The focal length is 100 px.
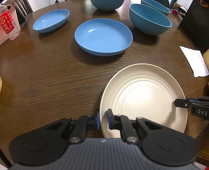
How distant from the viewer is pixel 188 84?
21.9 centimetres

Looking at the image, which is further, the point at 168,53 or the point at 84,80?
the point at 168,53

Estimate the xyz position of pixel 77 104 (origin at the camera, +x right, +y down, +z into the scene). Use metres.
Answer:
(-0.053, 0.034, 0.185)

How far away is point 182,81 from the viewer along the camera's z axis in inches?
8.67

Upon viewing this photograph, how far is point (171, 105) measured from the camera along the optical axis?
7.22 inches

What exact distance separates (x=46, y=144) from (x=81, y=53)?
0.22m

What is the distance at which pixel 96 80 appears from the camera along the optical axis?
0.20m

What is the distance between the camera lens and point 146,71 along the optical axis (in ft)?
0.63

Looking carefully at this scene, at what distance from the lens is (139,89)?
190 millimetres

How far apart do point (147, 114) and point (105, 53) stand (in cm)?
15.3

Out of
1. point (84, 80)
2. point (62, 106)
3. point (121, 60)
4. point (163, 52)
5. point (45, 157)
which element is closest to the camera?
point (45, 157)

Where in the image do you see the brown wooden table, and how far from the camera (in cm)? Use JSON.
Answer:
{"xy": [52, 78], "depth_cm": 20.1}

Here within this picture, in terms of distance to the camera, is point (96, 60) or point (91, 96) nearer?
point (91, 96)

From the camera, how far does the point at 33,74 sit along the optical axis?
0.664 feet

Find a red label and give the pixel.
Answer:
[9, 23]

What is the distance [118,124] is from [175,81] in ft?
0.58

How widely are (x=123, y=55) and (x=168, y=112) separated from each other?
0.575 ft

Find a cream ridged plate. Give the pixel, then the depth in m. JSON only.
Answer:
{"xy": [143, 96], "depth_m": 0.187}

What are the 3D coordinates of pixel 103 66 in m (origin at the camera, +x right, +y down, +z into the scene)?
(-0.002, -0.049, 0.218)

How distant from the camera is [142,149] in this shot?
1.90 inches
